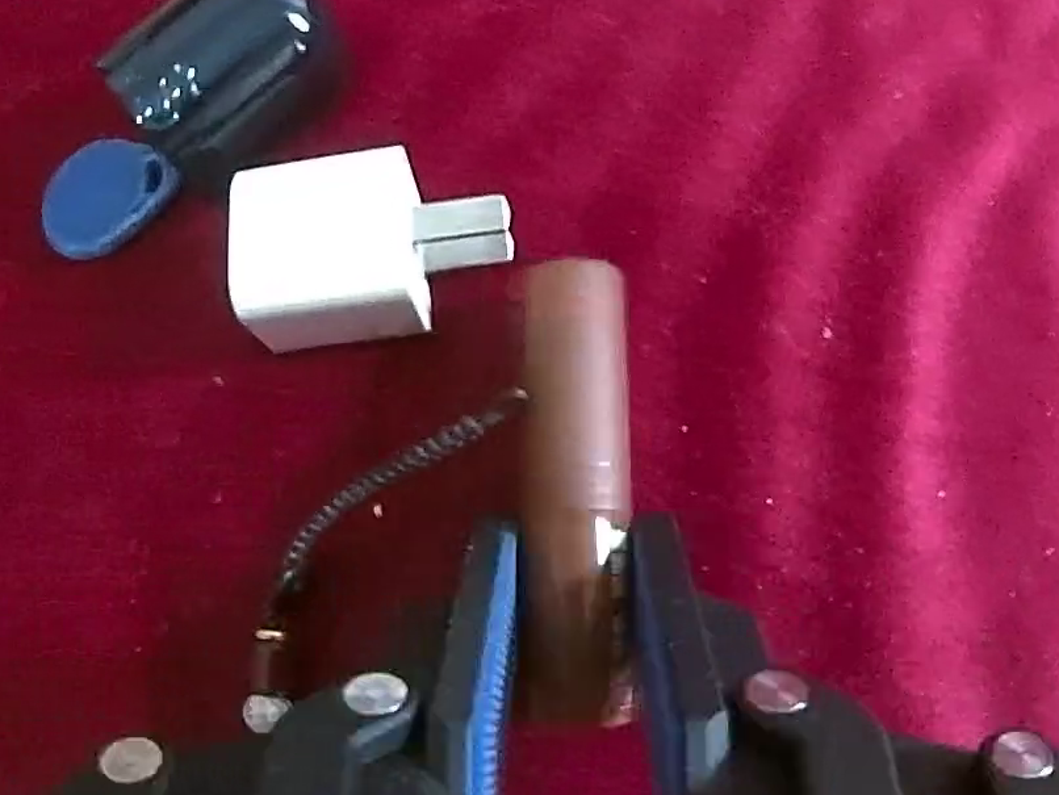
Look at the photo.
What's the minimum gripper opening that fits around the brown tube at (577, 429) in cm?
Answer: 1.6 centimeters
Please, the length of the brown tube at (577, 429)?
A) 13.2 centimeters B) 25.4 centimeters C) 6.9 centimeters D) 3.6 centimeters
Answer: C
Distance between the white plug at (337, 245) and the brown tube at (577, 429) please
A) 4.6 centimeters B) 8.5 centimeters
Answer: A
